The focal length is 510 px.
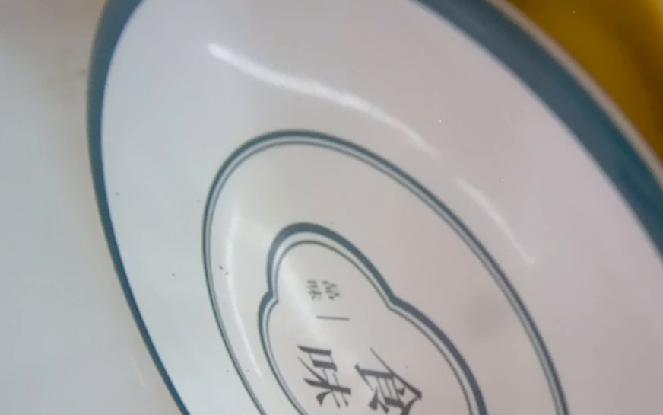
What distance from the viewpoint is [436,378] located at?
9.2 centimetres

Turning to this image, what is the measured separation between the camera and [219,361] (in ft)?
0.493

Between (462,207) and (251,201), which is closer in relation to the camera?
(462,207)

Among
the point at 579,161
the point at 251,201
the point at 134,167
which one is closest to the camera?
the point at 579,161

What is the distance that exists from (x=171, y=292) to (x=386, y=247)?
8.2cm

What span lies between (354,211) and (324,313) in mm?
28

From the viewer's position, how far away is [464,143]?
0.072 meters

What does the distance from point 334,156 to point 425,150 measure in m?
0.022

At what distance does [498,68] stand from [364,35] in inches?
0.86

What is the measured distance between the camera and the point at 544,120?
0.063 metres

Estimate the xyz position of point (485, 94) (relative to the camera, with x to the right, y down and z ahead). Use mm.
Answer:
(21, -14, 68)

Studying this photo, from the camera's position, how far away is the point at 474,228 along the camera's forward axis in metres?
0.075

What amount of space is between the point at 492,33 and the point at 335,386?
0.268 feet

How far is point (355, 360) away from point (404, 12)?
67mm

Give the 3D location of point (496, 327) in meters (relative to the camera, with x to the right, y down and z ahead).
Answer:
(0.026, 0.018, 0.076)

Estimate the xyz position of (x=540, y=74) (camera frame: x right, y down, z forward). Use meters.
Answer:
(0.026, -0.016, 0.063)

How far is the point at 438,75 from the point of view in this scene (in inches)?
2.85

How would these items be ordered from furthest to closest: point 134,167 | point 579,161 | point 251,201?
point 134,167
point 251,201
point 579,161

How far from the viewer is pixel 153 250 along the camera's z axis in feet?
0.499

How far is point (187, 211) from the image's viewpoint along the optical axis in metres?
0.134

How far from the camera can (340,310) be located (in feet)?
0.358
